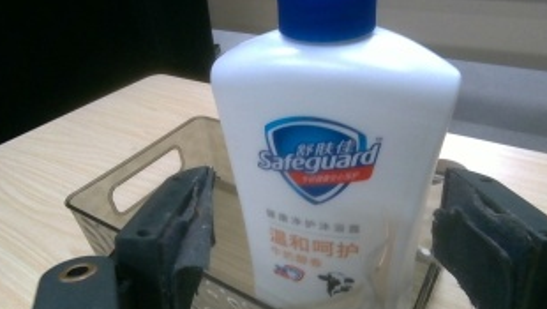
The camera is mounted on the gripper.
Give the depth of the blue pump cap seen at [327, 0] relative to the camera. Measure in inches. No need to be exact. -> 5 inches, roughly.
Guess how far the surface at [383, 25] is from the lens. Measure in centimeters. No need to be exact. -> 146 centimeters, roughly.
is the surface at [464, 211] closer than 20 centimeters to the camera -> yes
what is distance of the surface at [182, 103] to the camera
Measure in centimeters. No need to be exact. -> I'd say 61 centimeters.
